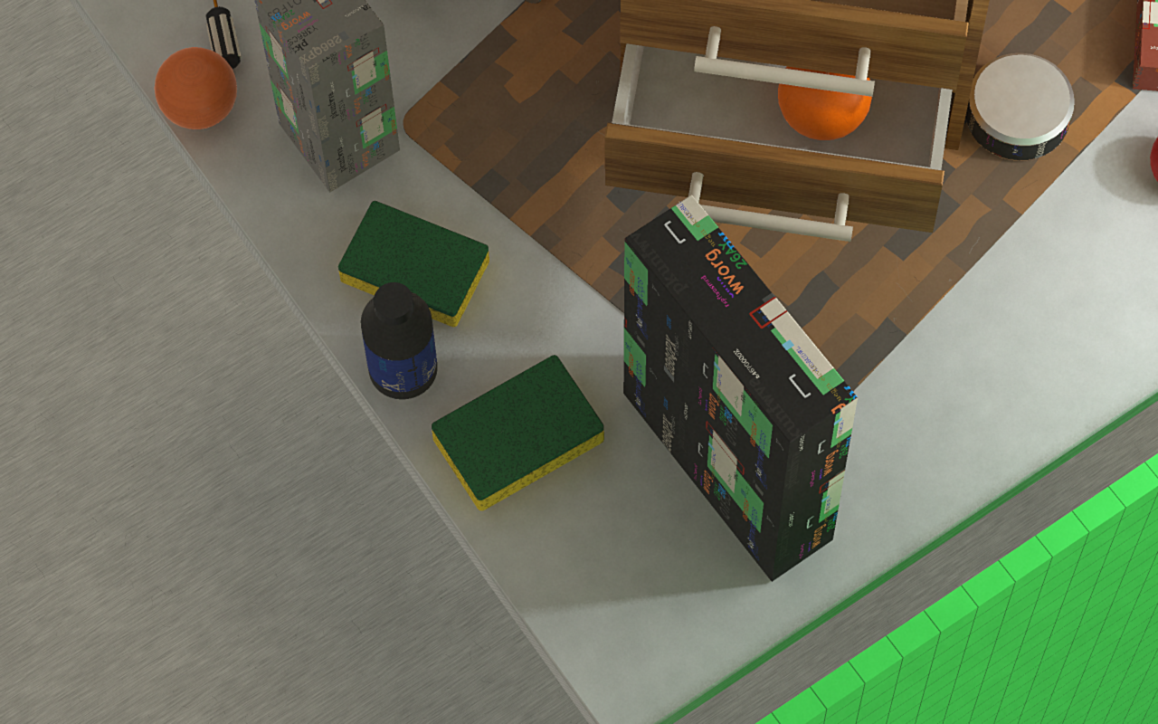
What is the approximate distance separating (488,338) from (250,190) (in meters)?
0.24

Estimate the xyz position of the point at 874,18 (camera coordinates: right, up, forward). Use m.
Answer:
(0.206, 0.240, 2.267)

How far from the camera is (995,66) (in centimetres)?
263.1

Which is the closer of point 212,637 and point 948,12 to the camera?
point 948,12

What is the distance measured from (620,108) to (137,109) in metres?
1.40

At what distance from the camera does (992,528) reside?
3.44 metres

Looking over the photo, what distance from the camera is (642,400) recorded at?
2.51 meters

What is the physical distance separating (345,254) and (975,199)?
0.51 meters

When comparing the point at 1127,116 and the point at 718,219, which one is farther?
the point at 1127,116

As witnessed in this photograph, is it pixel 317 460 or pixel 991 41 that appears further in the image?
pixel 317 460

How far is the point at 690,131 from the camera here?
242.3cm

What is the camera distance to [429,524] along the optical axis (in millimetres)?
3449

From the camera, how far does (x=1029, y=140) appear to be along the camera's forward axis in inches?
102.54

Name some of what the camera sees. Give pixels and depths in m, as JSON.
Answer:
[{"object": "box", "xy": [330, 83], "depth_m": 2.484}, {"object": "screwdriver", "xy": [223, 34], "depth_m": 2.668}]

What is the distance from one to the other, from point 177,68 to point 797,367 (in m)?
0.64

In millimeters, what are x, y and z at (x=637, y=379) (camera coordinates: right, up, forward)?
(45, -14, 2492)

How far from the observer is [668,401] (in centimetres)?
245.0

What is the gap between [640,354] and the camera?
2.44 metres
